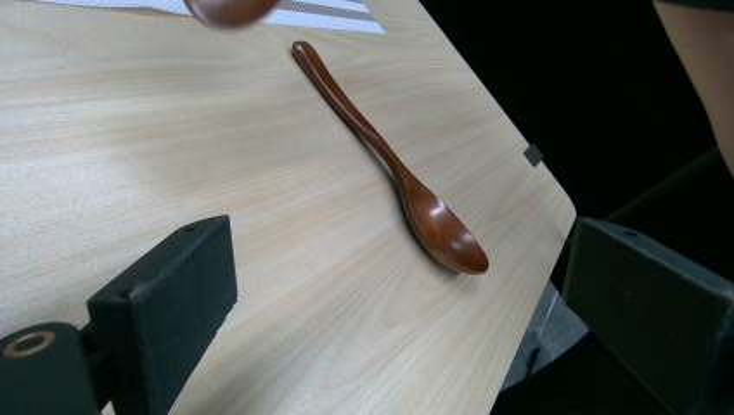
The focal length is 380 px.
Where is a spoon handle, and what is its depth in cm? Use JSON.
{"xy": [309, 61], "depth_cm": 23.3}
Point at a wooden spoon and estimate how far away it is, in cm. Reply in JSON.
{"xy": [449, 242], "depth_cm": 21.2}
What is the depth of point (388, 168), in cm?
23.9
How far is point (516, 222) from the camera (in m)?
0.316
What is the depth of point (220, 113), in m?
0.178
